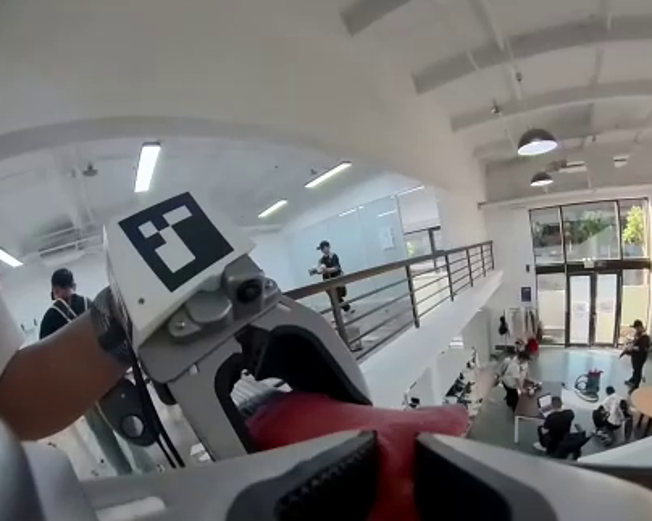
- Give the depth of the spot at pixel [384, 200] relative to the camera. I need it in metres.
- 4.61 metres.
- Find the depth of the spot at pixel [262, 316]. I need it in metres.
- 0.16 metres.
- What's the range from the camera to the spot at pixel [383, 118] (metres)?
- 2.53 metres.
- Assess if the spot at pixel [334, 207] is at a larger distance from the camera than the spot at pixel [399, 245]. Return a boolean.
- True
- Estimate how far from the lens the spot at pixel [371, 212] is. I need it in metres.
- 4.80 metres.
